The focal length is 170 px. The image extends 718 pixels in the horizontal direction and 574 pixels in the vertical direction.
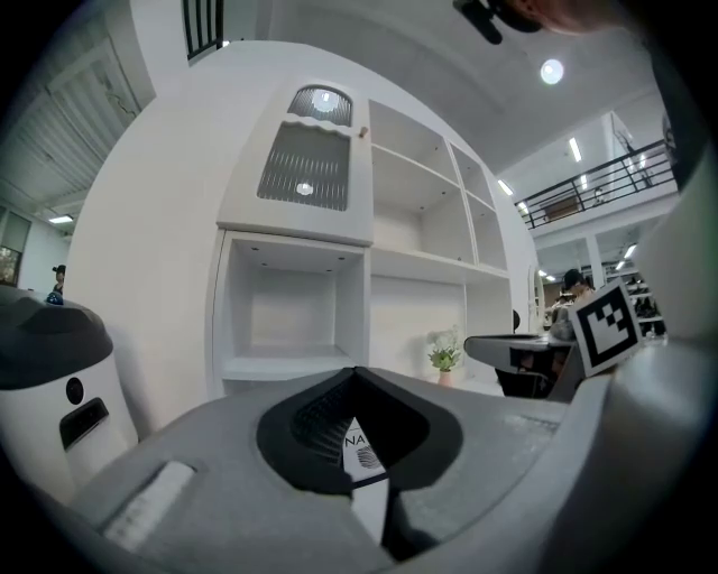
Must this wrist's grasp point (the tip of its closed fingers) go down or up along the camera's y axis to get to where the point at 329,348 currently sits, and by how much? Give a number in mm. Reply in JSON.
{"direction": "down", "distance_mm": 129}

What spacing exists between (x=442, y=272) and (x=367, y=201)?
378 millimetres

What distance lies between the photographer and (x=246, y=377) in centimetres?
24.1

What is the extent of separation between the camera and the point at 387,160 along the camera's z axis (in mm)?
455

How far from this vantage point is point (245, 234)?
266 mm

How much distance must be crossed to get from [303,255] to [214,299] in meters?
0.195

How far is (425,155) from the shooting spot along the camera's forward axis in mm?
694

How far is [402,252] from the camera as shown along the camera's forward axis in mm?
383

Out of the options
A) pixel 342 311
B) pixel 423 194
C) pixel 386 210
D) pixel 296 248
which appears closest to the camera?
pixel 296 248

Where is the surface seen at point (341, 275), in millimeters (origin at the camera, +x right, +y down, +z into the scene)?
(-45, -32, 499)

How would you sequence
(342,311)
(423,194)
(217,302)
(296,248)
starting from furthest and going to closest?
1. (423,194)
2. (342,311)
3. (296,248)
4. (217,302)

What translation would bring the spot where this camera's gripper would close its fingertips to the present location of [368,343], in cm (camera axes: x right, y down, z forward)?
(1.5, 6.1, 21.5)

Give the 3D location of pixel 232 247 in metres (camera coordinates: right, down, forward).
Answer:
(-0.228, -0.071, 0.268)

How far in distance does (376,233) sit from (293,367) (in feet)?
1.818

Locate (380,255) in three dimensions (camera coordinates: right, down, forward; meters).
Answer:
(0.058, -0.075, 0.402)

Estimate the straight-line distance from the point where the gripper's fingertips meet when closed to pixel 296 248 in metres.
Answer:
0.273

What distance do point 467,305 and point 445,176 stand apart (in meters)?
0.640

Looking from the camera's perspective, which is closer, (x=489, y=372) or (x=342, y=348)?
(x=342, y=348)

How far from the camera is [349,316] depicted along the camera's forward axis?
40.8cm

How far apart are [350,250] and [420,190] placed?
0.464 m

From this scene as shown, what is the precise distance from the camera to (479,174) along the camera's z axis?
703mm

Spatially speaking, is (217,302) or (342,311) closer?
(217,302)

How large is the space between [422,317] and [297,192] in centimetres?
65.0

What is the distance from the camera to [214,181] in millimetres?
445

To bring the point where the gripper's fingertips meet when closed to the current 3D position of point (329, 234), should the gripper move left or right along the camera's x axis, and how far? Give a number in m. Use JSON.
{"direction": "left", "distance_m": 0.059}

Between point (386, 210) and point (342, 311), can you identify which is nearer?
point (342, 311)

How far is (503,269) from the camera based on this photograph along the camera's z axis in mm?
621
